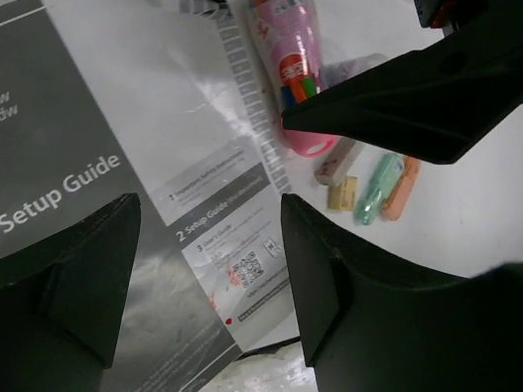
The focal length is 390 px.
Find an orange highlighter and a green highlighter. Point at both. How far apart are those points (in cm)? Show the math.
Orange highlighter: pixel (395, 203), depth: about 39.5 cm
Green highlighter: pixel (384, 179), depth: about 38.6 cm
Gap in the image plane: about 3.0 cm
Depth gap = 39.5 - 38.6 = 0.9 cm
Total distance = sqrt(gap in the image plane^2 + depth gap^2) = sqrt(3.0^2 + 0.9^2) = 3.1 cm
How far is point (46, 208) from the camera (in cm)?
21.6
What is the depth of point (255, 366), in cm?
30.7
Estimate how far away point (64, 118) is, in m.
0.215
